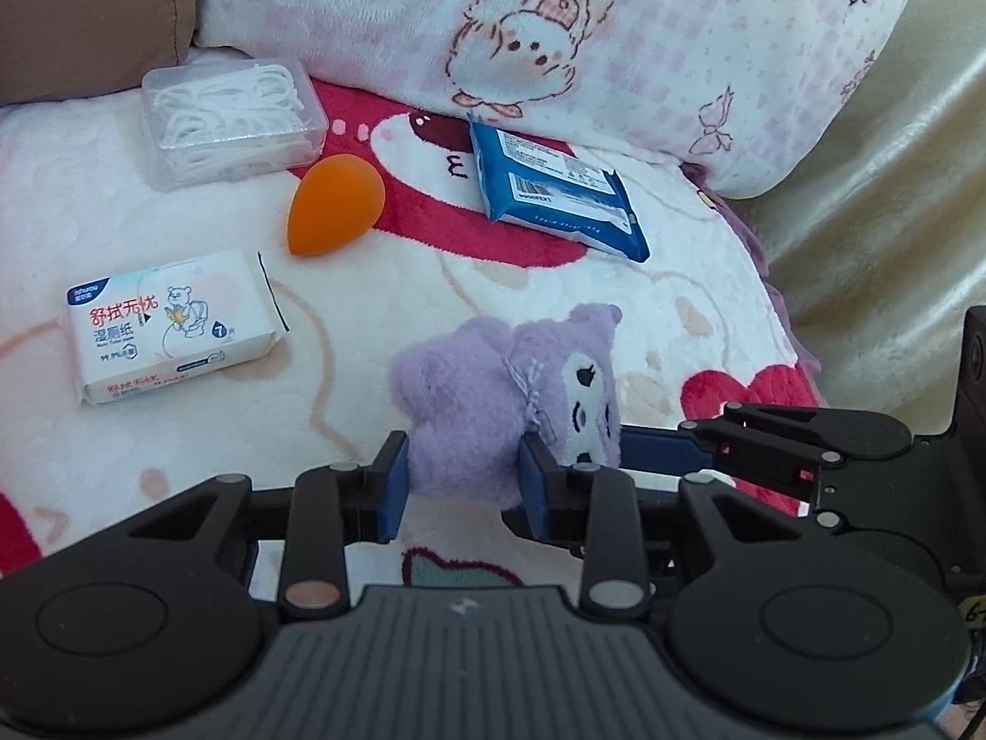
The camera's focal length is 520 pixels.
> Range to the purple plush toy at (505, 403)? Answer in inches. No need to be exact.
6 in.
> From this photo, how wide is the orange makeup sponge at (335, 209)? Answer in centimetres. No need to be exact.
5 cm.
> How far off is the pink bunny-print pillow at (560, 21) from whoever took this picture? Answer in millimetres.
283 mm.
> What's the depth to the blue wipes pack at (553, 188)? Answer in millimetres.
306 mm.
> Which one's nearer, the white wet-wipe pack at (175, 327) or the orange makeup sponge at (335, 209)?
The white wet-wipe pack.
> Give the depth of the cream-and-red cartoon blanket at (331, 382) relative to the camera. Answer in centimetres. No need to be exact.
21 cm.
